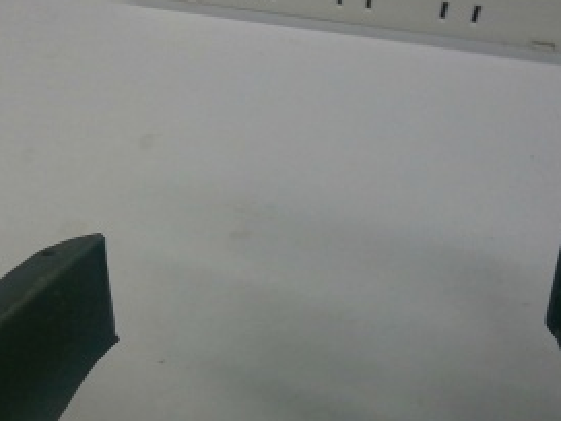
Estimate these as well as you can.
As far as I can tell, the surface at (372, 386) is 0.117m from the camera.
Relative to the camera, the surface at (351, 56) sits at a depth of 0.190m.
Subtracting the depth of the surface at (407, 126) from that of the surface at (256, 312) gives -0.034m.
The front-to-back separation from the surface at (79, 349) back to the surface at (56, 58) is 0.133m.
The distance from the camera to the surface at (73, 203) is 0.161m.
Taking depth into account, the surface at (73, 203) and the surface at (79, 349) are 0.097m apart.
